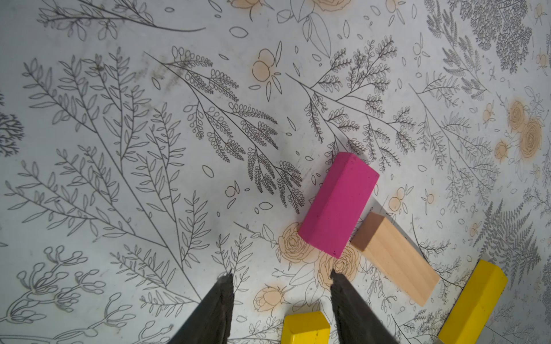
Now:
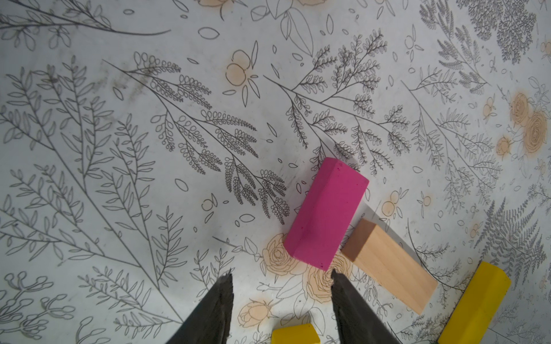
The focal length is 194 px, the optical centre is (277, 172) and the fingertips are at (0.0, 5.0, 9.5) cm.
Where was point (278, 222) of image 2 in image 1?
[294, 212]
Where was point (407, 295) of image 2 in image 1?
[412, 287]
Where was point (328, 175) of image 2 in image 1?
[341, 169]
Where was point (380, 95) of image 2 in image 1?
[390, 96]
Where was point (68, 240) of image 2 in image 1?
[103, 218]
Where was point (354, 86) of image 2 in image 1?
[366, 87]
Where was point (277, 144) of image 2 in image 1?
[295, 137]
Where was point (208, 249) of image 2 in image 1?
[229, 233]
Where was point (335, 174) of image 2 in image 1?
[348, 167]
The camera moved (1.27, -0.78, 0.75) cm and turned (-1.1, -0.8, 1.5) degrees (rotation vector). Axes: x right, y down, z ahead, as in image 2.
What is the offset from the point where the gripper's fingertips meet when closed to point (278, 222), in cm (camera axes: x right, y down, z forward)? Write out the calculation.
Match in image 1: (294, 212)
Lens distortion: small
Corrected for the turn = (294, 212) rotated by (1.1, 0.8, -1.5) degrees = (298, 208)
Shift in x = 298 - 278 = 20 px
Pixels from centre = 298 - 277 = 21 px
Depth = (focal length * move right - pixels from centre * move ahead) / shift = (194 * 1.27 - 21 * 0.75) / 20 = (246.38 - 15.75) / 20 = 230.63 / 20 = 11.5 cm
Right of the camera ~ 0.1 cm
Down from the camera ~ 2.8 cm
From the fingertips = (right, down, depth) - fingertips = (0.1, 2.8, 11.5) - (0.0, 5.0, 9.5) = (0.1, -2.2, 2.0) cm
Between the fingers? no
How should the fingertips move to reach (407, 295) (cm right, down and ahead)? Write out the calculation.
Match in image 1: (412, 287)
Lens distortion: small
Corrected for the turn = (412, 287) rotated by (1.1, 0.8, -1.5) degrees = (417, 280)
Shift in y = 280 - 295 = -15 px
Pixels from centre = 280 - 172 = 108 px
Depth = (focal length * move down - pixels from centre * move ahead) / shift = (194 * (-0.78) - 108 * 0.75) / (-15) = (-151.32 - 81) / (-15) = -232.32 / (-15) = 15.5 cm
Right of the camera ~ 10.5 cm
Down from the camera ~ 9.3 cm
From the fingertips = (right, down, depth) - fingertips = (10.5, 9.3, 15.5) - (0.0, 5.0, 9.5) = (10.5, 4.3, 6.0) cm
Between the fingers? no
